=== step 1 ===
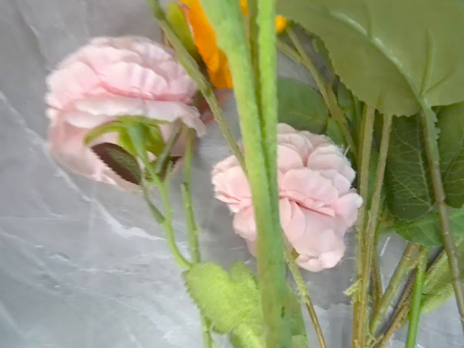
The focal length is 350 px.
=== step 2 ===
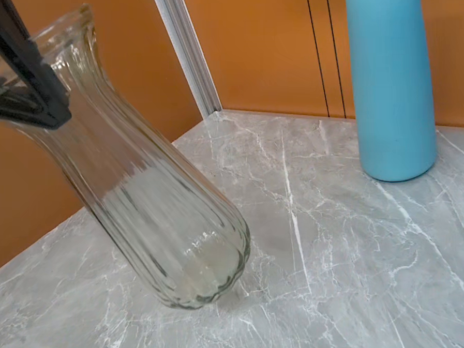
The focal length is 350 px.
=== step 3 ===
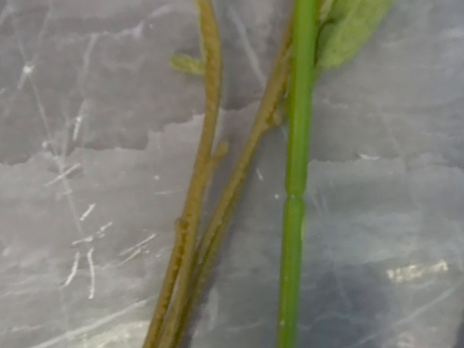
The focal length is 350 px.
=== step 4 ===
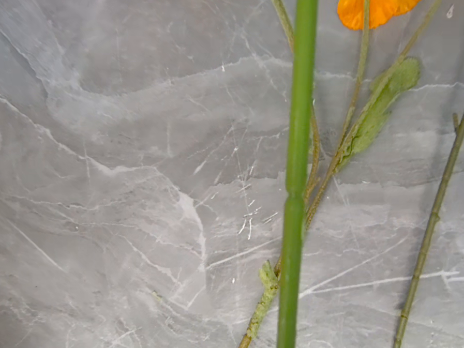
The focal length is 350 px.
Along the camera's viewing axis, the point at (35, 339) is eleven inches out.
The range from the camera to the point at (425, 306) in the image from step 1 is seven inches.
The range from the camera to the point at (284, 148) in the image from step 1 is six inches.
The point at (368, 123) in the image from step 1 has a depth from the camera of seven inches.
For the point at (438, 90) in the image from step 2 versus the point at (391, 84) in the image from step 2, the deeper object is the point at (438, 90) in the image from step 2.
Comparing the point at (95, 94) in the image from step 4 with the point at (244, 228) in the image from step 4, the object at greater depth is the point at (95, 94) in the image from step 4.
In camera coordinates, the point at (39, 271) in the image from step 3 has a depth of four inches.
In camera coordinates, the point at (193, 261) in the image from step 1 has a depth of eight inches.
